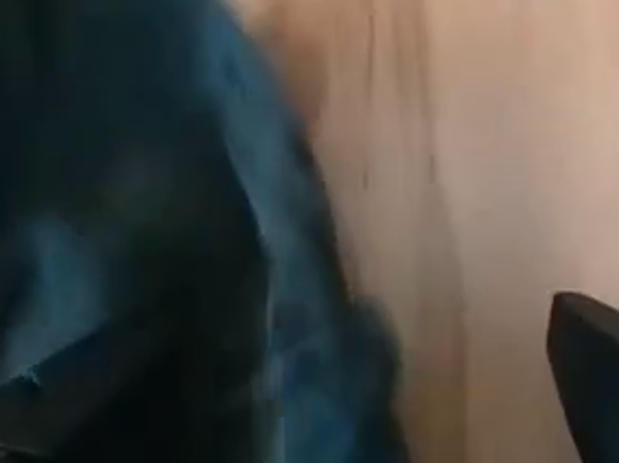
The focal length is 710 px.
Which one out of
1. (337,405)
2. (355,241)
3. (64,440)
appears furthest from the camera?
(355,241)

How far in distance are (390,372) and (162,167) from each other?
0.184 feet

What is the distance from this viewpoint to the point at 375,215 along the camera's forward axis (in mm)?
139

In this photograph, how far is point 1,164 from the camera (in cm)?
13.3

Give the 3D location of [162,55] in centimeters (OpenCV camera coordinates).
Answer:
(-2.8, -3.3, 13.3)

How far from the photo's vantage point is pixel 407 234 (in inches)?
5.38

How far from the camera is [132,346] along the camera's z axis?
3.26 inches

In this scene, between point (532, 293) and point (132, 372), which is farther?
point (532, 293)

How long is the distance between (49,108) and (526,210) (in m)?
0.093

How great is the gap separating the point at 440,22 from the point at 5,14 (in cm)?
8.7

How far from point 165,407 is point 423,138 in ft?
0.254

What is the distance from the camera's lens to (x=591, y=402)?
0.094 metres

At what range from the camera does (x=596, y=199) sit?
13.2 cm

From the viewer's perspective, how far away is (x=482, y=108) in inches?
5.55

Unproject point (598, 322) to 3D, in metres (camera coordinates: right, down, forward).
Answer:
(0.039, 0.012, 0.095)

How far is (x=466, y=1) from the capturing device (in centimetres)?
14.8

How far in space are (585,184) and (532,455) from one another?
5.1 centimetres

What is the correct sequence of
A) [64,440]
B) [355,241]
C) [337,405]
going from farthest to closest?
1. [355,241]
2. [337,405]
3. [64,440]

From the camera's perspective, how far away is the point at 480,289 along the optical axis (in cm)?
13.1

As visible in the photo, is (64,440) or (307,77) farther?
(307,77)

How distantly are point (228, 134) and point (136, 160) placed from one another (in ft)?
0.060

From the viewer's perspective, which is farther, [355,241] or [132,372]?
[355,241]

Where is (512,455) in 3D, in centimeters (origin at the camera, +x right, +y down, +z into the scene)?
(3.5, 3.9, 12.3)
